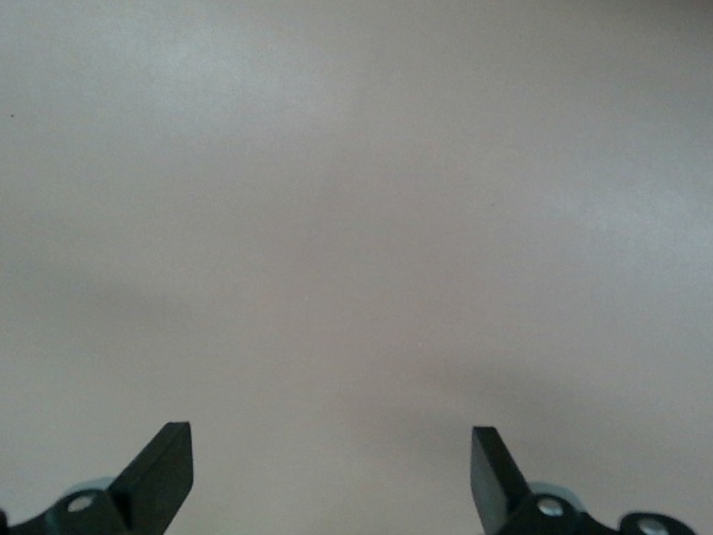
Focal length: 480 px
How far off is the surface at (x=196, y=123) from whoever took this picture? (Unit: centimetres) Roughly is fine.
51
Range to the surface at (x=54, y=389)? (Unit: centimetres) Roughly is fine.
56
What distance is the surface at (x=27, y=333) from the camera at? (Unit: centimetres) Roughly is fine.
55
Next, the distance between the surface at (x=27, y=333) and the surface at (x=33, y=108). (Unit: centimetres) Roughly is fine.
25
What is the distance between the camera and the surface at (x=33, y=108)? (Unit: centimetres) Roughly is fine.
52
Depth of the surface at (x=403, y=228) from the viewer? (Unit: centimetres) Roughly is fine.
51
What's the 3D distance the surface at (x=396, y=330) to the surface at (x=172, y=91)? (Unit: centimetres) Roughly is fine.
35
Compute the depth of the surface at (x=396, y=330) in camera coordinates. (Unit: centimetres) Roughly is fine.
53
